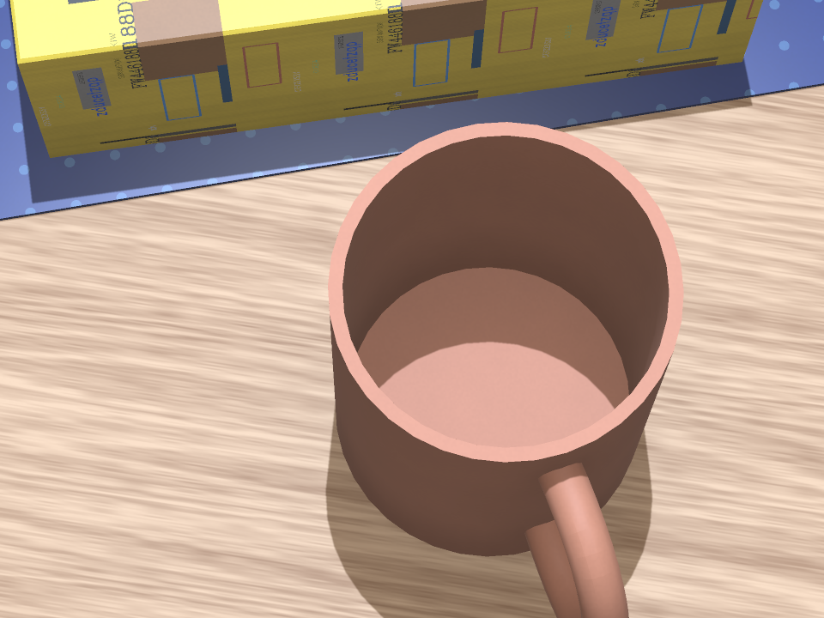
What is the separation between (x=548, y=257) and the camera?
0.628 m

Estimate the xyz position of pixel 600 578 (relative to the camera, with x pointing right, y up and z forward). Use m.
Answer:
(0.039, -0.055, 0.547)

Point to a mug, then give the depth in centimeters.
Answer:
(504, 347), 63.9 centimeters

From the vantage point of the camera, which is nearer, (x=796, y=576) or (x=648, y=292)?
(x=648, y=292)

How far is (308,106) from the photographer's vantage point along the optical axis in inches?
25.46

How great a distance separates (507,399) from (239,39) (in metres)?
0.108

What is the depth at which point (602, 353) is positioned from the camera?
63.9 centimetres

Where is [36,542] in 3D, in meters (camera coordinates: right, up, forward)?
(-0.088, -0.055, 0.628)

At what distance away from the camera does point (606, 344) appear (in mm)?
639

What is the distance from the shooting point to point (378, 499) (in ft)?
2.037

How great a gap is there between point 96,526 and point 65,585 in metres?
0.016

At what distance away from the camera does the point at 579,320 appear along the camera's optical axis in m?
0.641

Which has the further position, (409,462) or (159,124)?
(159,124)

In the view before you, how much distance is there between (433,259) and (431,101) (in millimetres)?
48

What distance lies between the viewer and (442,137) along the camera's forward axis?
55.8 cm

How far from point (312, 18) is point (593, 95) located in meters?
0.092

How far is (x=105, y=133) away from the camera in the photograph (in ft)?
2.111

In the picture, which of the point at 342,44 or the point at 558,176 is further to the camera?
the point at 342,44
